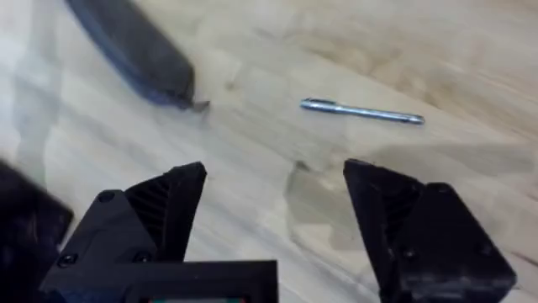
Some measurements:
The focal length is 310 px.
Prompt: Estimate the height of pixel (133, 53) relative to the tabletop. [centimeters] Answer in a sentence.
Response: Its height is 8.0cm.

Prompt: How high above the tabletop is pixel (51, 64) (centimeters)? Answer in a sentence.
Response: Its height is 0.0cm.

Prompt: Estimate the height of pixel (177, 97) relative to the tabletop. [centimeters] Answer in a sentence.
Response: Its height is 2.5cm.

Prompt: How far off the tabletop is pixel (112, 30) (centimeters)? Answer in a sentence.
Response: It's 8.4cm up.

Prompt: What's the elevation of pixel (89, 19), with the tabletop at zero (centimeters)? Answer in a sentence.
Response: It's 9.4cm up.

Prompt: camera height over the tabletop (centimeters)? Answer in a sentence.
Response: It's 38.7cm up.

